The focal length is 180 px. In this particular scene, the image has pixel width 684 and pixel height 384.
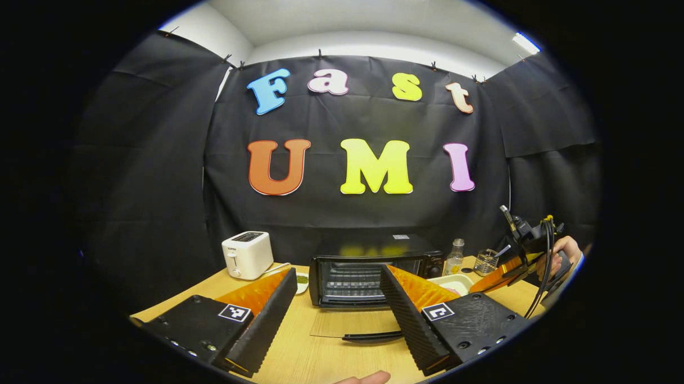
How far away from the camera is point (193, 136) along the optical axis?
59.5cm

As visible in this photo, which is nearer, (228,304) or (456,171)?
(228,304)

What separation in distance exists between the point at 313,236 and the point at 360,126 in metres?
0.62

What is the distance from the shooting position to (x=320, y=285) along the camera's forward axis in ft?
1.25

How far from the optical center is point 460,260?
0.43m

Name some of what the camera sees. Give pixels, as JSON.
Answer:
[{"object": "table", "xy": [297, 357]}, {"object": "oven", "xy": [370, 270]}]

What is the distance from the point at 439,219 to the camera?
2.500 ft

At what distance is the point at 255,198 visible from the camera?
767 millimetres

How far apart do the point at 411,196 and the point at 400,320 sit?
758mm

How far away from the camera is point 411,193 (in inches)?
30.74

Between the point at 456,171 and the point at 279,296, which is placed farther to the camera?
the point at 456,171

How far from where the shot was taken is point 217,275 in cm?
47.7

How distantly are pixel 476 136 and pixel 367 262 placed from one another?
94.6 centimetres

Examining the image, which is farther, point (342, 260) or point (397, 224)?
point (397, 224)

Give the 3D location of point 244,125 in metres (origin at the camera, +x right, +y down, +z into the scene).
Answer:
(-0.495, -0.387, 0.762)

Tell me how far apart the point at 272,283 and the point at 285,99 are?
0.96 m

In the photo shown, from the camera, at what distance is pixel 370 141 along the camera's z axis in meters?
0.81

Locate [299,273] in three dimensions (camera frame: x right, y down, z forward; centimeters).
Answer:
(-15.9, 34.6, 59.3)
